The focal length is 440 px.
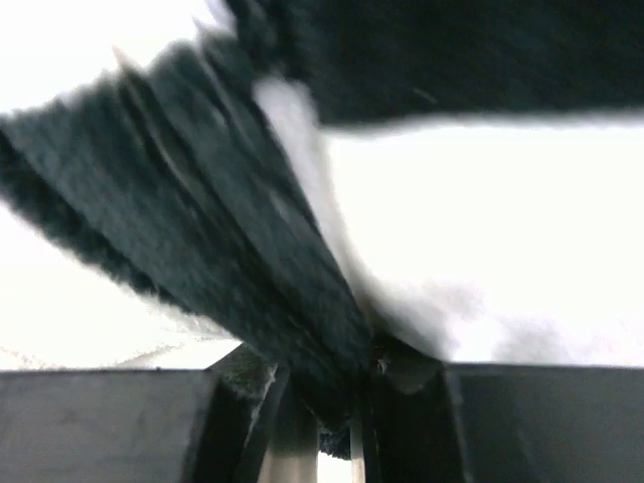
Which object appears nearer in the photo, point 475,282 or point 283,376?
point 283,376

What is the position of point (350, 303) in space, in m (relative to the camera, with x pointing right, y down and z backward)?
(0.007, 0.015, -0.103)

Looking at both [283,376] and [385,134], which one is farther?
[385,134]

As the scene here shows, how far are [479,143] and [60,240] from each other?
11.4 centimetres

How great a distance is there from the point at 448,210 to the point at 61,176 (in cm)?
9.8

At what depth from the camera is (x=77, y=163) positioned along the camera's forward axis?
113mm

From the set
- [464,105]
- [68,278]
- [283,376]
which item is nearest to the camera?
[283,376]

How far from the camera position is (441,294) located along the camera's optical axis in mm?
107

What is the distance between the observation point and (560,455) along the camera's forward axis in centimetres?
2.9

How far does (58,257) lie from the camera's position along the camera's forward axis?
4.96 inches

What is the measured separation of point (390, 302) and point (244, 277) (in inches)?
1.44

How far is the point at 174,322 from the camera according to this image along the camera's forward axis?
0.406ft

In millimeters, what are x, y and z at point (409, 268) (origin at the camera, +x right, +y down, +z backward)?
(21, 6, -105)

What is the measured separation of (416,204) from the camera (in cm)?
10.2

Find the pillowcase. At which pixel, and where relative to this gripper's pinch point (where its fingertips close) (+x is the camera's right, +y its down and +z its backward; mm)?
[255,231], offset (-21, -20, 45)

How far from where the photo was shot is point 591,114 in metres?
0.095

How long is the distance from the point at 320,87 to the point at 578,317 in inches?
3.41

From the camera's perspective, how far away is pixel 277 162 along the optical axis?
10.4 centimetres
